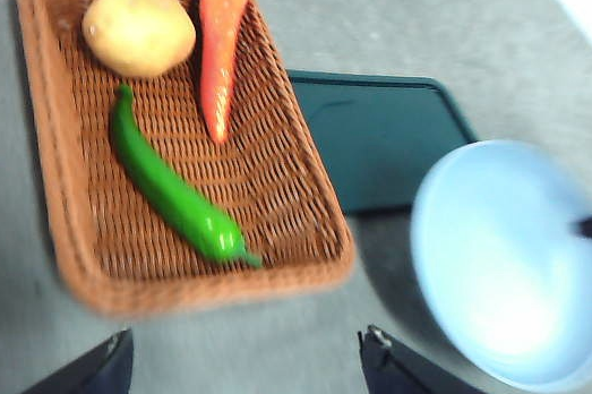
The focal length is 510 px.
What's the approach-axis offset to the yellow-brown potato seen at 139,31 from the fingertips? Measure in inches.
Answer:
11.2 inches
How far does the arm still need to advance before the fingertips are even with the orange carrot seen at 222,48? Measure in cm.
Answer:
32.1 centimeters
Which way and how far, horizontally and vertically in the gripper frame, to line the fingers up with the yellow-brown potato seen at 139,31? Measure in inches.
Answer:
left: 3.1 inches, up: 3.3 inches
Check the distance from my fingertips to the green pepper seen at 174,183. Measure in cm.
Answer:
23.6 centimeters
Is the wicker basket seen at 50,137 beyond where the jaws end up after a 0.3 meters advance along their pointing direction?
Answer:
no
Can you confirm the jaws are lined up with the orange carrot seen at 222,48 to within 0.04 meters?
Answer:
no
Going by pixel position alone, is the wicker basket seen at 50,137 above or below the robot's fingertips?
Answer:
above
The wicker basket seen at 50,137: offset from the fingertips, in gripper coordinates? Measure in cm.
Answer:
left: 12.0 centimeters, up: 2.1 centimeters, forward: 19.9 centimeters
